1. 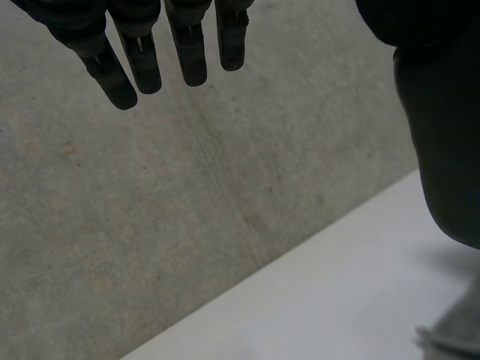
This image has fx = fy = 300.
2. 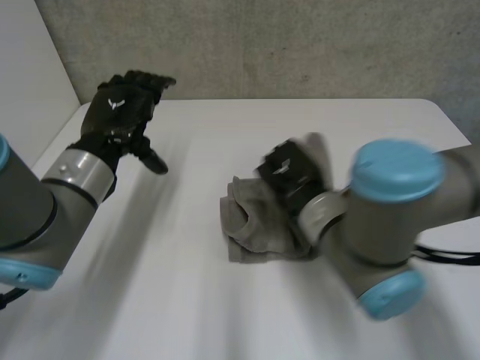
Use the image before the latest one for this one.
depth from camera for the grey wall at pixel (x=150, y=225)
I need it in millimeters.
605
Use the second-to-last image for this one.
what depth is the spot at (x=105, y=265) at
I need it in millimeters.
572
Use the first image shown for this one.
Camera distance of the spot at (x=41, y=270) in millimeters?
537
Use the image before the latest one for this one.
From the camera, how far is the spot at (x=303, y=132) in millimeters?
740
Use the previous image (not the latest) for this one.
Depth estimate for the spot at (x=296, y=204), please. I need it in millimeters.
718
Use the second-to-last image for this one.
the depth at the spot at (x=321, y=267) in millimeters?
553
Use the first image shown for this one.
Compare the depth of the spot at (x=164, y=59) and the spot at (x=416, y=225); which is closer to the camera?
spot at (x=416, y=225)
